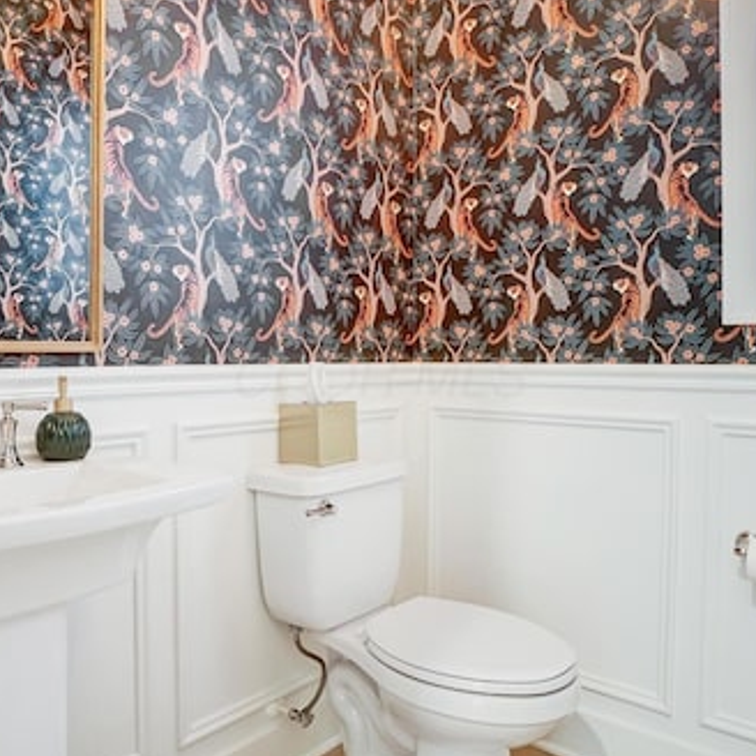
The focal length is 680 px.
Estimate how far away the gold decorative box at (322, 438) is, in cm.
173.0
